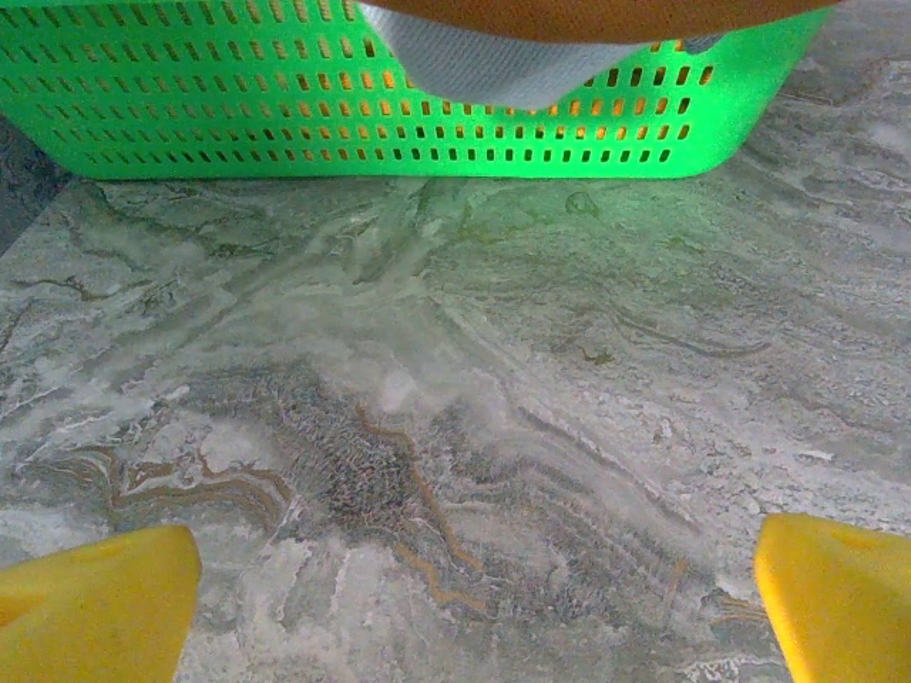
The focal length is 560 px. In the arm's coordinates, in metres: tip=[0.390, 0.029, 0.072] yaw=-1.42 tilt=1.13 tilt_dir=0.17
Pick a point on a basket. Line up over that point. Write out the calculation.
Basket: at (372, 115)
Going straight down, the gripper lands at: (478, 627)
Gap right in the image ≈ -0.036 m
Gap up in the image ≈ 0.161 m
Image right, in the arm's axes = (cos(yaw), sin(yaw)) = (cos(-1.42), sin(-1.42)) = (0.150, -0.989)
Image up, in the arm's axes = (-sin(yaw), cos(yaw)) = (0.989, 0.150)
Move = gap right * image right + gap up * image up = -0.036 * (0.150, -0.989) + 0.161 * (0.989, 0.150) = (0.154, 0.060) m
Target = tip + move = (0.390, 0.029) + (0.154, 0.060) = (0.544, 0.089) m
Distance to move = sqrt(0.154^2 + 0.060^2) = 0.165 m
Lined up before the move (within 0.02 m)? 0.165 >= 0.02, so no
